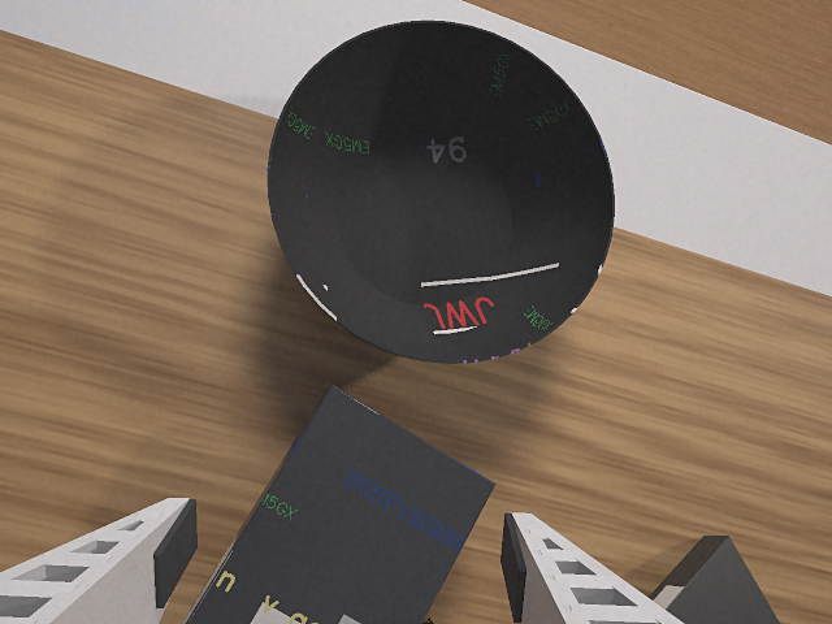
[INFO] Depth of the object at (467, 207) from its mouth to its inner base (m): 0.045
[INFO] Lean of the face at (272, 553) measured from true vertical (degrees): 90
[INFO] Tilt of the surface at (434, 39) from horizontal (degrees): 75
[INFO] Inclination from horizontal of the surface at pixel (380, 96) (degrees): 48
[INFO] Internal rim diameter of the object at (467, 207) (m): 0.145
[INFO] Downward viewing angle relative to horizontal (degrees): 76
